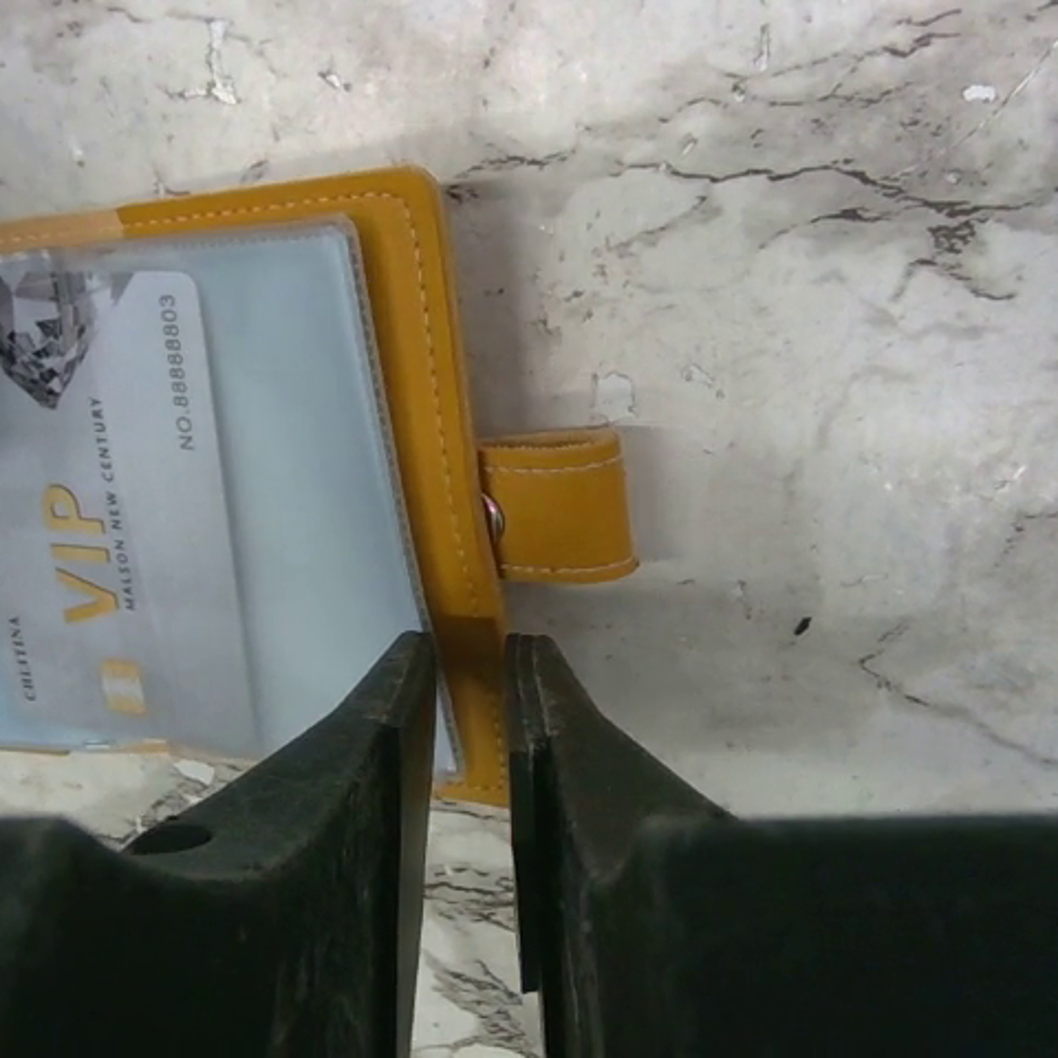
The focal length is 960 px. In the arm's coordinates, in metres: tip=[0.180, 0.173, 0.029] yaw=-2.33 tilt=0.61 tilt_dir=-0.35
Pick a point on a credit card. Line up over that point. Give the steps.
Credit card: pixel (93, 519)
Where the gripper would land: (473, 652)
Offset right in the picture ≈ -0.067 m
Offset up in the picture ≈ 0.017 m
Picture right, in the arm's axes = (cos(yaw), sin(yaw)) = (cos(-2.33), sin(-2.33)) = (-0.688, -0.725)
Picture up, in the arm's axes = (-sin(yaw), cos(yaw)) = (0.725, -0.688)
Move = offset right * picture right + offset up * picture up = -0.067 * (-0.688, -0.725) + 0.017 * (0.725, -0.688) = (0.058, 0.037) m
Goal = tip + move = (0.180, 0.173) + (0.058, 0.037) = (0.238, 0.210) m
Distance to move = sqrt(0.058^2 + 0.037^2) = 0.069 m
Lined up to begin with (within 0.02 m)? 0.069 >= 0.02, so no
